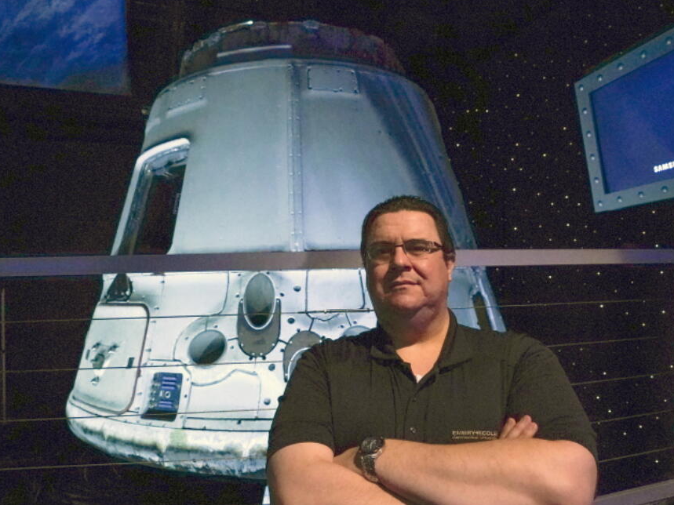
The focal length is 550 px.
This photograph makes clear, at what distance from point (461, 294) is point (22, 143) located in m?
6.32

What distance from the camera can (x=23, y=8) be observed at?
5.43m

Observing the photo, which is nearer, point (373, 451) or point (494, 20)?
point (373, 451)

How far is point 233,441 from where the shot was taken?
241 centimetres

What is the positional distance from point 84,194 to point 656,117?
6.59 meters

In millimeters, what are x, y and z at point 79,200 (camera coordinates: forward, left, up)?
(6992, 3324, 671)

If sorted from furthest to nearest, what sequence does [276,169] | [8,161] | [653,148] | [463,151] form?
[8,161], [463,151], [276,169], [653,148]

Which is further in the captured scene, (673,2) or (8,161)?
(8,161)

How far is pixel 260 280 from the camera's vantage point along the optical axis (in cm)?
259

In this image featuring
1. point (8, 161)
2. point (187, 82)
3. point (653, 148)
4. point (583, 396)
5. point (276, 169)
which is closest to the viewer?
point (653, 148)

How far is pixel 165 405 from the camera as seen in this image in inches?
99.5

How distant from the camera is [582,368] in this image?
14.2ft

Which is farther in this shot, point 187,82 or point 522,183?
point 522,183

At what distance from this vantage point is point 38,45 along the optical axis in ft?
18.9

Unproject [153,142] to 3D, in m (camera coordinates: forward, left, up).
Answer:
(3.35, 1.13, 0.68)

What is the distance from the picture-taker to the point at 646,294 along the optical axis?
3.80m

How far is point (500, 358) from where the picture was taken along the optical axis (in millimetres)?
1291

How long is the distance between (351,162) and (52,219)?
544 cm

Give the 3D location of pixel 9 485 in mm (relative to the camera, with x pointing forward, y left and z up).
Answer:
(3797, 2321, -1647)

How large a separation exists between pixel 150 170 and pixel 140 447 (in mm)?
1843

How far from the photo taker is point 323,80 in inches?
123

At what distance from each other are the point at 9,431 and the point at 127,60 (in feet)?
13.9

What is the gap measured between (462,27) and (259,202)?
127 inches
